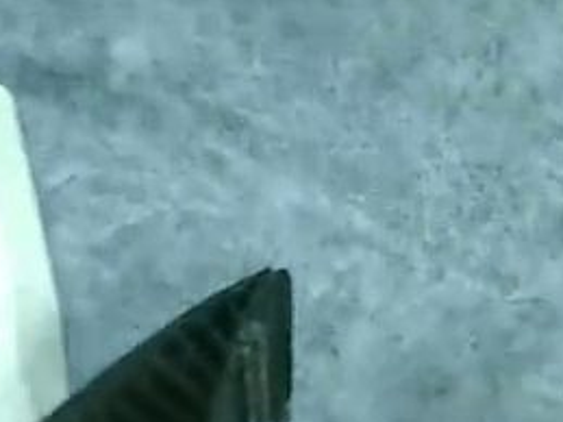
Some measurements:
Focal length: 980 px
What's the range from the camera to the spot at pixel <266, 85>? Answer in mm. Just the number.
133
Report the depth value at the spot at pixel <424, 331>. Answer in mm. Just the number.
140
What's the camera depth reading for the spot at pixel <553, 40>? Answer in mm. Just the number.
128
How far would I have to move to get from the spot at pixel <57, 166> to the spot at pixel <103, 240> in a straight line? Answer in mm. Just the number.
12
What's the distance from my viewpoint to the spot at pixel <57, 166>? Answer in mm. Just the number.
138
